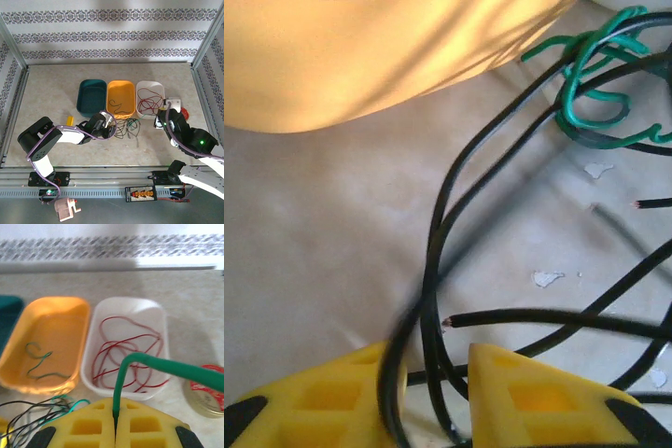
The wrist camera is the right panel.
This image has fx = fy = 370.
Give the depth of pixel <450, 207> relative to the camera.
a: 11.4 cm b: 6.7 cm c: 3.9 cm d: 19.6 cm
a
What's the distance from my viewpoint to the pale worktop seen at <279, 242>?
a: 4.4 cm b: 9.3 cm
b
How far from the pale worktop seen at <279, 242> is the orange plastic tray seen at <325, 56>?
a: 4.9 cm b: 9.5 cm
a
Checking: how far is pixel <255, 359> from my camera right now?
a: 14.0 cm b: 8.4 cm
b
